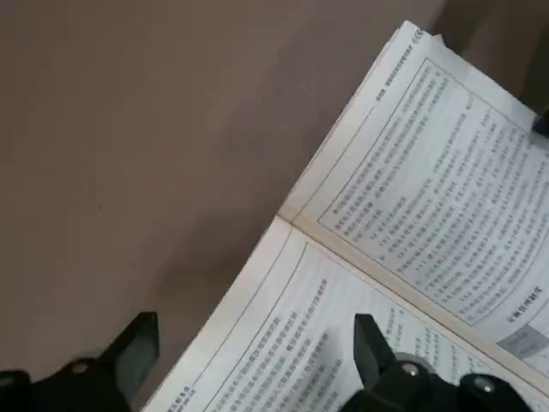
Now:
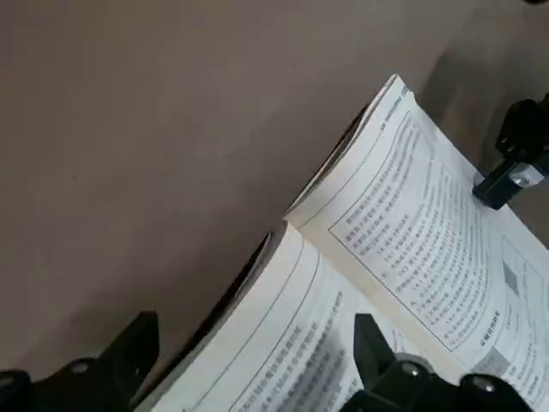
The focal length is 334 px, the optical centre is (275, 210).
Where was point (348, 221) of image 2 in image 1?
[339, 207]
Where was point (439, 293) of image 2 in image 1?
[452, 270]
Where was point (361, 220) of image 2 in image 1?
[353, 205]
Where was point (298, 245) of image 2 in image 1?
[281, 240]
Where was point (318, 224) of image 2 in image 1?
[308, 214]
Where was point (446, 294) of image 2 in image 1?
[461, 273]
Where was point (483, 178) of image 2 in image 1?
[537, 122]
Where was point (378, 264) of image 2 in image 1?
[377, 247]
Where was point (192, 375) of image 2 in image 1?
[182, 363]
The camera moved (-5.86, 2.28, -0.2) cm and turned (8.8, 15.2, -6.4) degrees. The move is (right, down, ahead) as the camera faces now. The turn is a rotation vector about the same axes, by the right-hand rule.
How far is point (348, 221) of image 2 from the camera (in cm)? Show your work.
Same point in image 1: (339, 207)
Lens distortion: small
With the camera's turn undone = (339, 207) rotated by (-8.8, -15.2, 6.4) degrees = (247, 261)
Shift in x = 247 - 348 = -101 px
Pixels from centre = 247 - 275 = -28 px
Depth = (focal length * move right - pixels from centre * move ahead) / shift = (334 * (-5.86) - (-28) * (-0.2)) / (-101) = (-1957.24 - 5.6) / (-101) = -1962.84 / (-101) = 19.4 cm
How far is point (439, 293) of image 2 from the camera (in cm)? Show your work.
Same point in image 1: (452, 270)
Lens distortion: small
With the camera's turn undone = (452, 270) rotated by (-8.8, -15.2, 6.4) degrees = (345, 331)
Shift in x = 345 - 439 = -94 px
Pixels from centre = 345 - 275 = 70 px
Depth = (focal length * move right - pixels from centre * move ahead) / shift = (334 * (-5.86) - 70 * (-0.2)) / (-94) = (-1957.24 - (-14)) / (-94) = -1943.24 / (-94) = 20.7 cm
